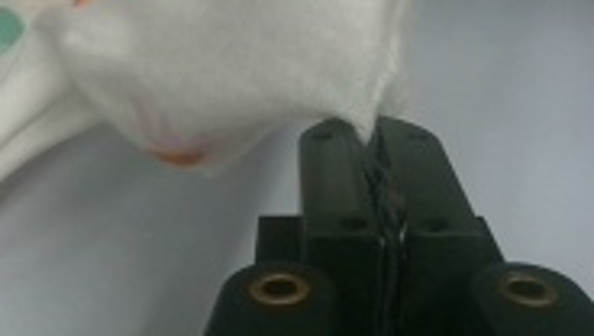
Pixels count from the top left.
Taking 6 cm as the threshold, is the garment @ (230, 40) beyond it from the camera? yes
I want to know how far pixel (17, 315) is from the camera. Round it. around 17 cm
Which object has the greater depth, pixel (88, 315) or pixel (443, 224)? pixel (88, 315)
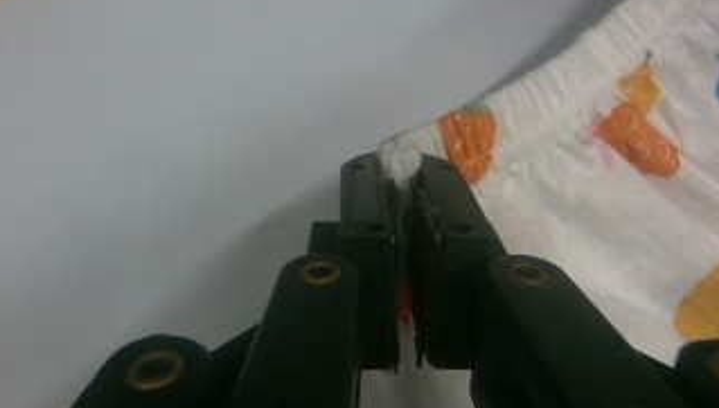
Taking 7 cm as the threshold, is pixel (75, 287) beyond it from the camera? yes
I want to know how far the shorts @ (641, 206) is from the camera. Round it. around 15 cm
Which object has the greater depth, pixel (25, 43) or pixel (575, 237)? pixel (25, 43)
